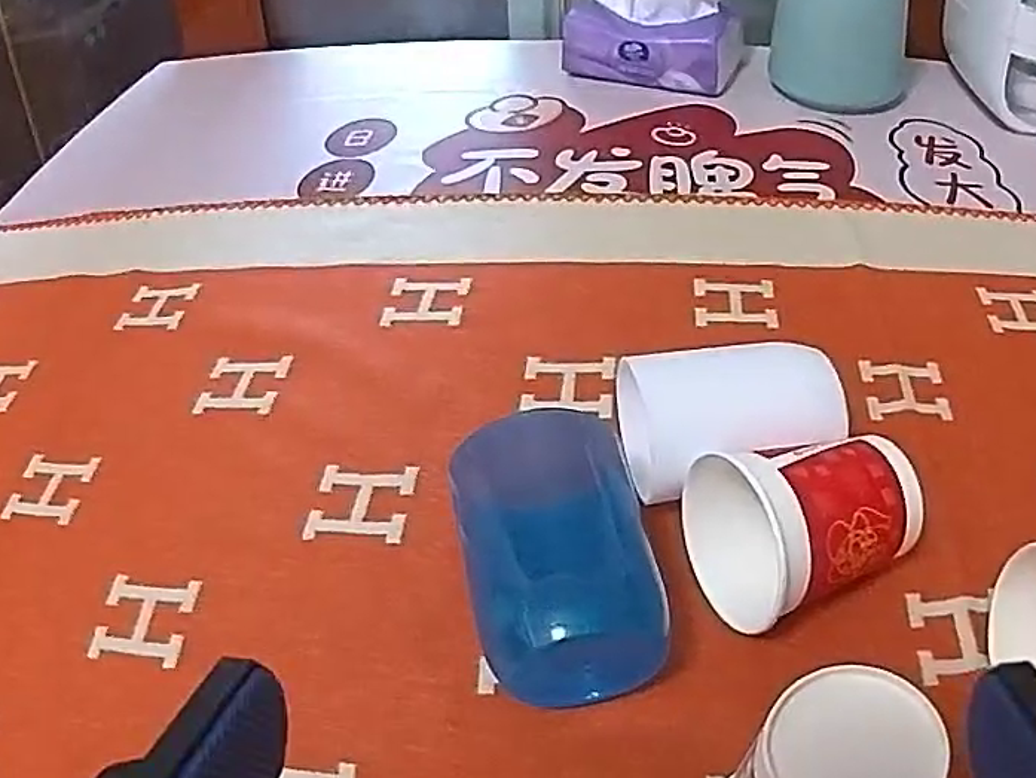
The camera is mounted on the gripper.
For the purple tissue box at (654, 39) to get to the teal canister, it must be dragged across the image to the right.
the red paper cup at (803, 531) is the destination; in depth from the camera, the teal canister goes closer
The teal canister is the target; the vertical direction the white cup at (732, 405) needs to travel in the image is up.
